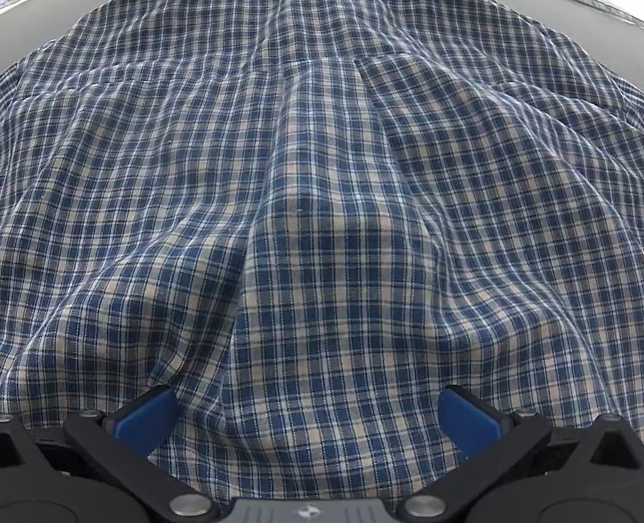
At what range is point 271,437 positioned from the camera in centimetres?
12.0

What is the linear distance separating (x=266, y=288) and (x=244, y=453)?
57 mm

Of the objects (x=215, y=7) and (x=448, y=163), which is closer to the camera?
(x=448, y=163)

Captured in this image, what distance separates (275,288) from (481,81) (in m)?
0.177

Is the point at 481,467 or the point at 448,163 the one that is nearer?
the point at 481,467

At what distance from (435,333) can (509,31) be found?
8.82 inches

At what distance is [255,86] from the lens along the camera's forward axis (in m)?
0.191

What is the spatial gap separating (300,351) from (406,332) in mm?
37

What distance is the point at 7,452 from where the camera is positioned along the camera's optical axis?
0.211 ft

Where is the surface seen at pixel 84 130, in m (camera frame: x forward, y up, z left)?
(0.176, 0.073, 0.125)

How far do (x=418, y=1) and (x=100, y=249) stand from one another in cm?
25.6

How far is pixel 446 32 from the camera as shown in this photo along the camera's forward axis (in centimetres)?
22.3

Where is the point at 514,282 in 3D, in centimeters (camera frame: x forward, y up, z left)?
(14.9, -0.7, -7.9)

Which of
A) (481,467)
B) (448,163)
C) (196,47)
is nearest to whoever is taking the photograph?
(481,467)

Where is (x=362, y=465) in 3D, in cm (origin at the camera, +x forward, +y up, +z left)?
(11.6, -6.6, -1.4)

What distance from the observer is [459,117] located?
0.179 m

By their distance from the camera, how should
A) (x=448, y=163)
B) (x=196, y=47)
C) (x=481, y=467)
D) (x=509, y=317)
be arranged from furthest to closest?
1. (x=196, y=47)
2. (x=448, y=163)
3. (x=509, y=317)
4. (x=481, y=467)

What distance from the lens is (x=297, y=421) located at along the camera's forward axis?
0.404 feet

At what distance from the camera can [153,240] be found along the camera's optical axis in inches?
6.12

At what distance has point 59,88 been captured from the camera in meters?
0.205

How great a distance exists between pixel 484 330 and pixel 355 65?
143 mm

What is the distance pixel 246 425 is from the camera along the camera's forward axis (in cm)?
12.2

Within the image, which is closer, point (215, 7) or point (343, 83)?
point (343, 83)
